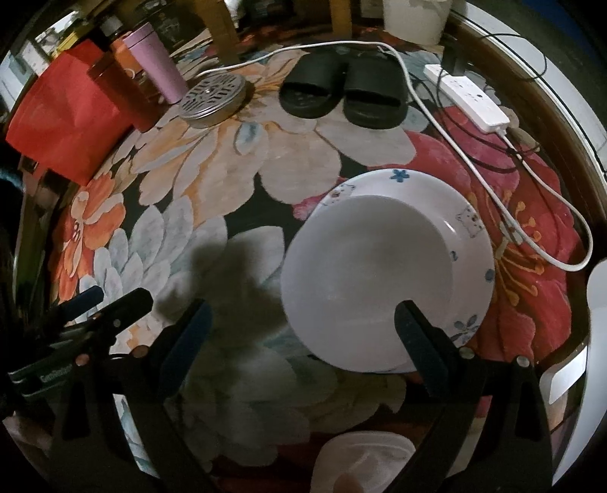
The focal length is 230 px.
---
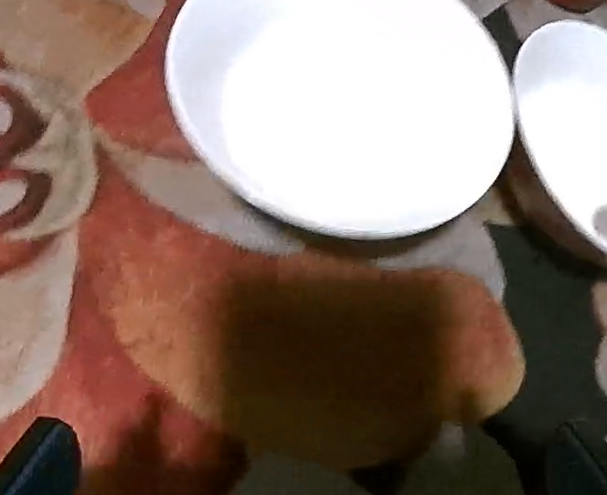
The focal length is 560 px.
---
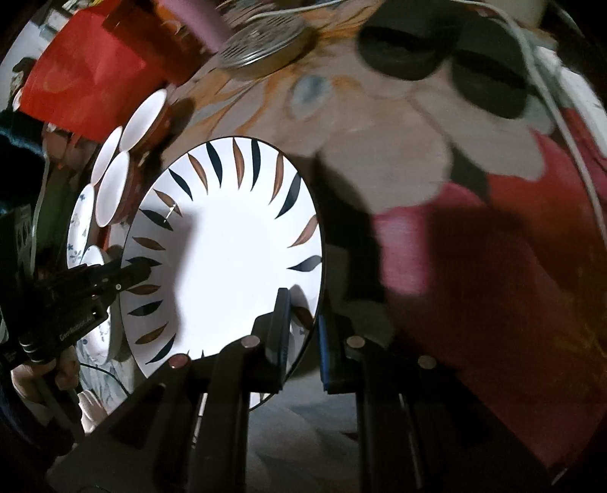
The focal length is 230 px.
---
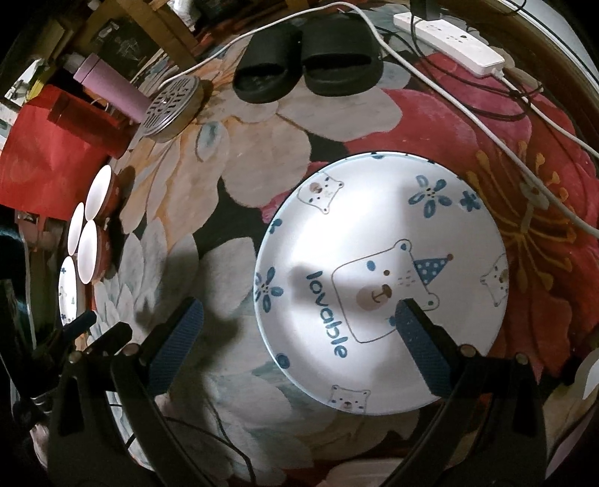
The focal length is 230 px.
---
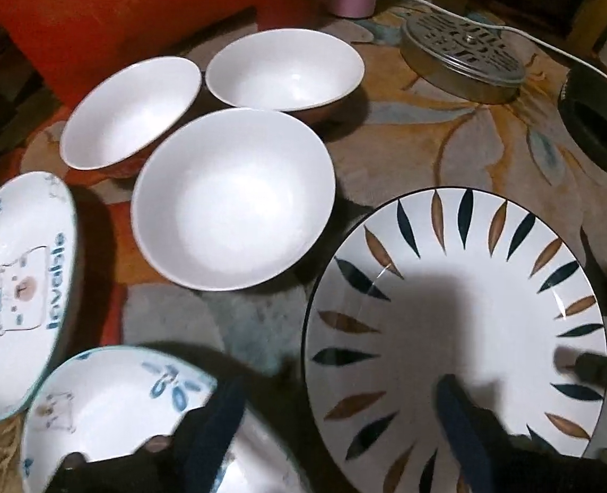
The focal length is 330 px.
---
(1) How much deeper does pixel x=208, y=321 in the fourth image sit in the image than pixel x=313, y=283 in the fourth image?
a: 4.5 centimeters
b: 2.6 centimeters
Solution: a
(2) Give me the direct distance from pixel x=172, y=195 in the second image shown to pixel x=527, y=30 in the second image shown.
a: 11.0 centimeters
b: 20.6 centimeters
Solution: b
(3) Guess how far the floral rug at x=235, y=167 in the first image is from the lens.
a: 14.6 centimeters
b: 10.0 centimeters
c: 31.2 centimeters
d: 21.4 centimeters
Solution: c
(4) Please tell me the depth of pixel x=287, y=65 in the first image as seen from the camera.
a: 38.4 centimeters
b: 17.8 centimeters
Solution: a
